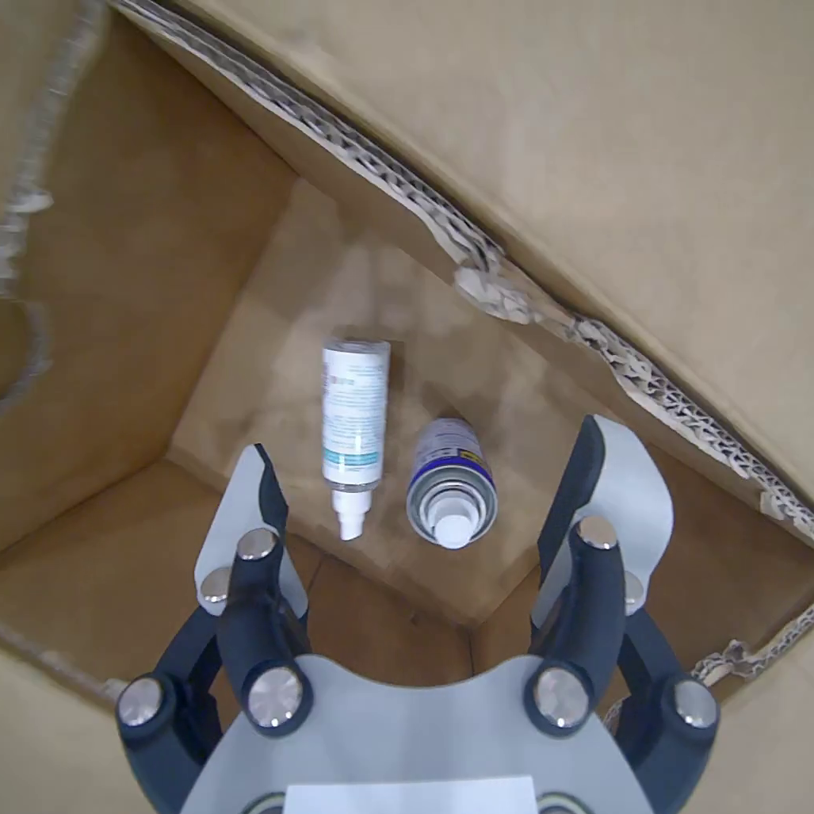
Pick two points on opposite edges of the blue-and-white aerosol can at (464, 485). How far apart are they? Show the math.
Actual span ≈ 4.2 cm
Edge pixels: (411, 477), (496, 491)
Span in pixels = √((496 − 411)² + (491 − 477)²) = 86 px
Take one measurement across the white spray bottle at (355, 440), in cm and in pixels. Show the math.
Actual span ≈ 3.9 cm
Edge pixels: (322, 440), (384, 441)
Span in pixels = √((384 − 322)² + (441 − 440)²) = 62 px
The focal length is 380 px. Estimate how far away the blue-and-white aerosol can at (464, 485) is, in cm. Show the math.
Depth = focal length × actual span / span in pixels = 380 × 4.2 / 86 = 18.6 cm
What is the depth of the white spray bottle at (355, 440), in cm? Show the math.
Depth = focal length × actual span / span in pixels = 380 × 3.9 / 62 = 23.9 cm
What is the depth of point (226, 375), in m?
0.256
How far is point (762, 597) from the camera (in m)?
0.158
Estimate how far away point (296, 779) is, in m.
0.047
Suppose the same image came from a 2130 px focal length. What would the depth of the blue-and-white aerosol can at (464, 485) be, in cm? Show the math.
Depth = focal length × actual span / span in pixels = 2130 × 4.2 / 86 = 104.0 cm
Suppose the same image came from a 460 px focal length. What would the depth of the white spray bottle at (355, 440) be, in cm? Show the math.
Depth = focal length × actual span / span in pixels = 460 × 3.9 / 62 = 28.9 cm
